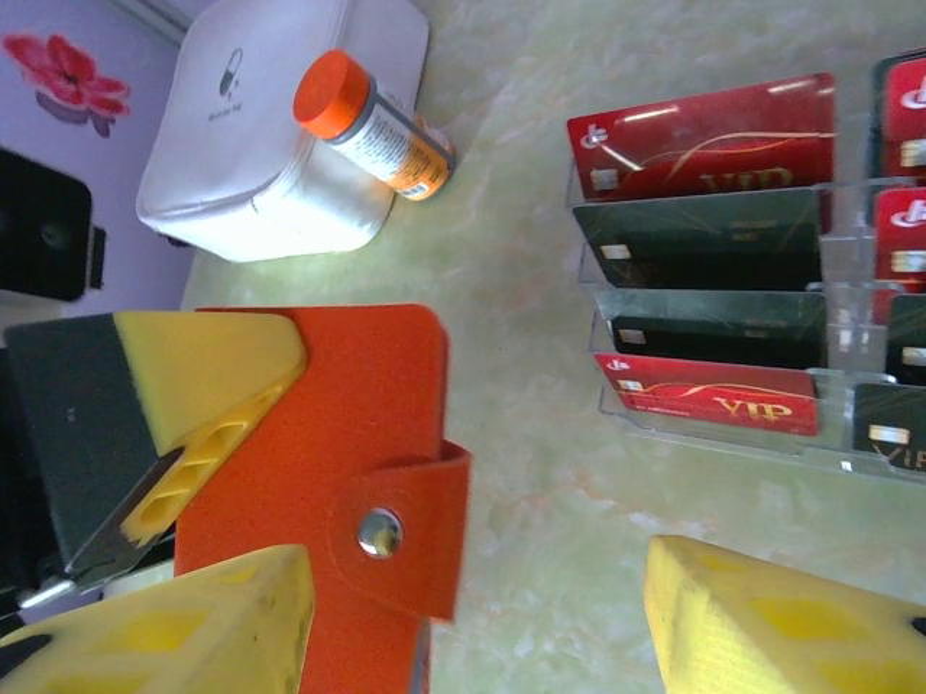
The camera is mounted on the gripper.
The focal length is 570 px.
**Is the claw right of the red VIP card at (725,393)? Write 1 for yes and 0 for no.**
0

**Picture-wise, does getting the red VIP card at (725,393) to the red credit card at (899,206) require moving it down or up?**
up

**Is the red VIP card at (725,393) sitting left or right of the red credit card at (899,206) in the photo?**
left

